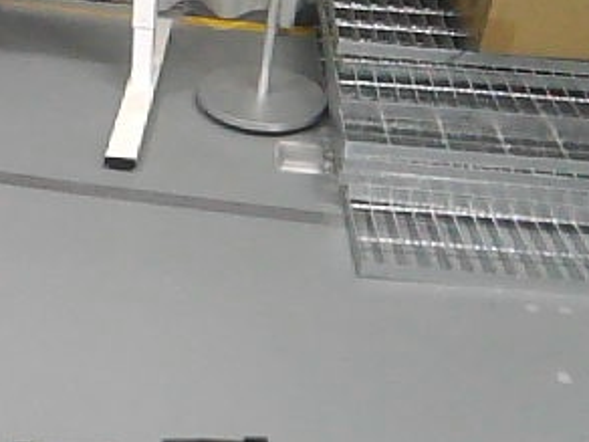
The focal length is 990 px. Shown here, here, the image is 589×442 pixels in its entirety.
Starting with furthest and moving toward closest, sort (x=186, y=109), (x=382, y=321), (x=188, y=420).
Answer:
(x=186, y=109) → (x=382, y=321) → (x=188, y=420)

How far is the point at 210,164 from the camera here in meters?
1.897

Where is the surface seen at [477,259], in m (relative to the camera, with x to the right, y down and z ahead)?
(0.300, 0.065, 1.737)

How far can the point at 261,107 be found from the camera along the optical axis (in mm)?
2057

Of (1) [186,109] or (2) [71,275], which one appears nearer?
(2) [71,275]

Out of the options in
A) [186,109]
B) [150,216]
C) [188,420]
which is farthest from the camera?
[186,109]

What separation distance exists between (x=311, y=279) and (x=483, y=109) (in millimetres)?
471

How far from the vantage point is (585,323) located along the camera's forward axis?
5.402 feet

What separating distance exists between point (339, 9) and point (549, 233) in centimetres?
64.3

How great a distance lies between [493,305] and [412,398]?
276 mm

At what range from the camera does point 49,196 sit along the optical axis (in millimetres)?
1733

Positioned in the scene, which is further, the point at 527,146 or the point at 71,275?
the point at 527,146

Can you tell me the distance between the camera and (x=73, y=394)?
4.422 feet

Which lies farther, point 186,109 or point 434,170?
point 186,109

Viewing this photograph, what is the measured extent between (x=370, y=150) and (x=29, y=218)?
59.9cm

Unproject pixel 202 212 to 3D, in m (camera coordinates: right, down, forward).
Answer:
(-0.161, -0.015, 1.762)

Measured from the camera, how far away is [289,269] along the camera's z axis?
1.660 m

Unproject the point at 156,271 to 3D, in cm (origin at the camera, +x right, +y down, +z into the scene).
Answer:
(-22.3, 8.2, 160.4)

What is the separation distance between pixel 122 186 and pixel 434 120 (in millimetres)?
572

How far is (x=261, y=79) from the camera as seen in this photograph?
207.5cm

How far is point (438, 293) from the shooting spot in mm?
1657

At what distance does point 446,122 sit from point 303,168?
270mm

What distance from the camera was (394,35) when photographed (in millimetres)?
2009
